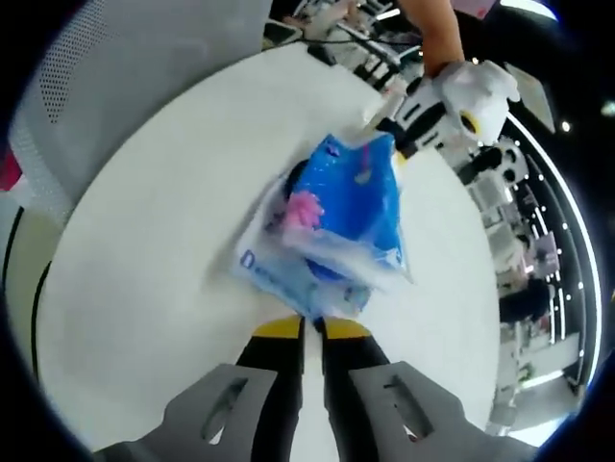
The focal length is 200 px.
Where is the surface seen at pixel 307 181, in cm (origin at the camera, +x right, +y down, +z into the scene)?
(-0.3, -3.4, 14.6)

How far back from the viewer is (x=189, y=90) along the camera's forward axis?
0.545 feet

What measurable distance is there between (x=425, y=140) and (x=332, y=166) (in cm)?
13.0

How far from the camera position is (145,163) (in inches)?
4.61

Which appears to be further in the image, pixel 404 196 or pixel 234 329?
pixel 404 196

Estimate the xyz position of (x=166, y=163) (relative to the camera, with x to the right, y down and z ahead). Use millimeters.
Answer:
(-116, -52, 128)

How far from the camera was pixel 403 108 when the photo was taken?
16.8cm

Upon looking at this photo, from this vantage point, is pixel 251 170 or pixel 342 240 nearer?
pixel 342 240

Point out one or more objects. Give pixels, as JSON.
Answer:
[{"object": "table", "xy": [144, 317]}]

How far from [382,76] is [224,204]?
38.12 inches

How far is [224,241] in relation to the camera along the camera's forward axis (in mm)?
135

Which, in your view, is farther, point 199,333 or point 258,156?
point 258,156

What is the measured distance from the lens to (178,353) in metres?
0.09

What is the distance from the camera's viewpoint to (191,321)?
10.1cm

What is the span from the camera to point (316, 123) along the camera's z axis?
0.856 ft

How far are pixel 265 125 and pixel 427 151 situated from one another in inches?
23.83

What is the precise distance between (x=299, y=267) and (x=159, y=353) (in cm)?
11.6

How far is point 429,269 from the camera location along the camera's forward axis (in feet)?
0.89
